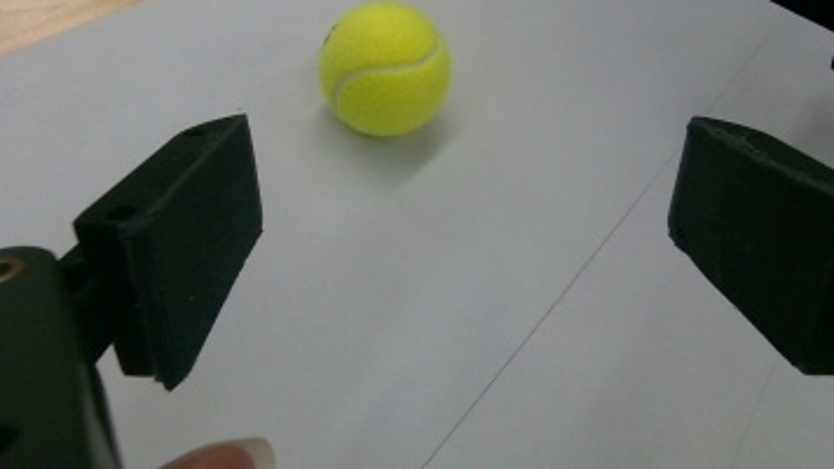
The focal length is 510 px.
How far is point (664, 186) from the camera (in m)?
0.286
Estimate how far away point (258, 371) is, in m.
0.193
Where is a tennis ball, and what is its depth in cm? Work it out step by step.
Pixel: (383, 52)
Endpoints: (385, 1), (385, 134)
Size in pixels = 134 - 1 = 133 px
Real size ≈ 6.3 cm
Distance from the camera = focal length × real size / size in pixels = 510 × 6.3 / 133 = 24.2 cm
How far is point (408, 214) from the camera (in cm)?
24.7
